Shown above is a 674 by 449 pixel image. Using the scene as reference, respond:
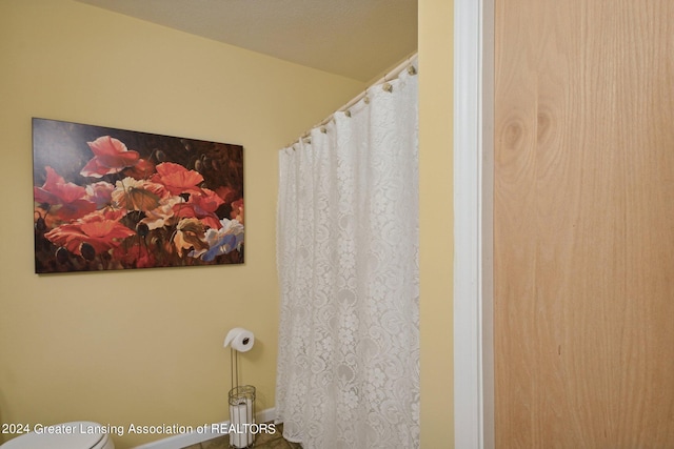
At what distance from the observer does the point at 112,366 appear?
5.10 feet

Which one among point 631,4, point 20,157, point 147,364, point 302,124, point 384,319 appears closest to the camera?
point 631,4

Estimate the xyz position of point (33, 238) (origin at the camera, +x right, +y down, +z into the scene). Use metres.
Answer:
(-1.43, 0.06, 1.40)

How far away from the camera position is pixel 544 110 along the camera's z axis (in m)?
0.52

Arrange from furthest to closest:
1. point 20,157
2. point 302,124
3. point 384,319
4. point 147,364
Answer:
point 302,124
point 147,364
point 20,157
point 384,319

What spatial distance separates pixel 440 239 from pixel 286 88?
5.80 feet

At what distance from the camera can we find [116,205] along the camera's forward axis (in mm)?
1530

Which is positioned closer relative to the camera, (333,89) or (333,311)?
(333,311)

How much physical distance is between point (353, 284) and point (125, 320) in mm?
1264

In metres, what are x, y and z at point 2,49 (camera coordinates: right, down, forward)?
(-1.52, -0.79, 1.34)

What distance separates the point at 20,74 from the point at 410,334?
6.77 ft

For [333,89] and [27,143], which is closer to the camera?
[27,143]

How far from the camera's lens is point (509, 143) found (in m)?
0.57

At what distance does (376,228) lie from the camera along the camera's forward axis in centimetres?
111

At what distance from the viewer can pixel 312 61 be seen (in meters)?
2.04

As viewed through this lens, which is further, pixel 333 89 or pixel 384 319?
pixel 333 89

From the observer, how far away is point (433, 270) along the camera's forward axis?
2.33 feet

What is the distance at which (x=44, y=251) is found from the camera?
1394mm

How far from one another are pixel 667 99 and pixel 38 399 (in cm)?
234

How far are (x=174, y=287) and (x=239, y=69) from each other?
4.58 feet

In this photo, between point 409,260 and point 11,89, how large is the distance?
193 cm

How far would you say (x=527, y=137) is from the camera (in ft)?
1.79

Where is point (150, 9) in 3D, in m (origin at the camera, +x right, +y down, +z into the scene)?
(-0.97, -1.11, 1.54)
